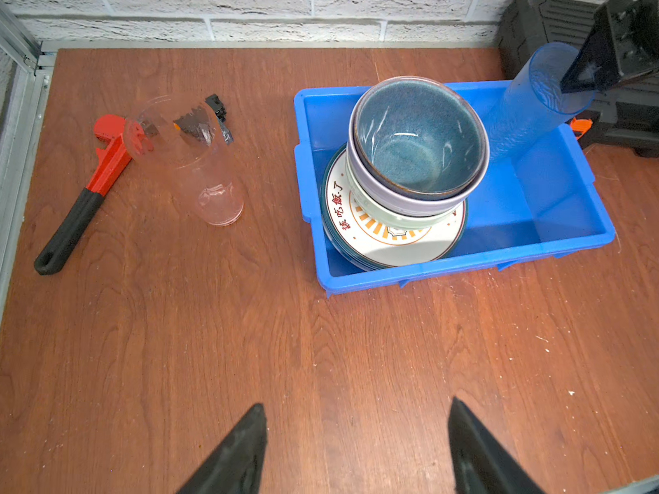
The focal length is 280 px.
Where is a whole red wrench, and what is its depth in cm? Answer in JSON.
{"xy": [108, 127], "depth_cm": 39.2}
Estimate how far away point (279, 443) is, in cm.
31.6
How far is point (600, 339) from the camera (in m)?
0.405
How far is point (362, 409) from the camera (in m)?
0.338
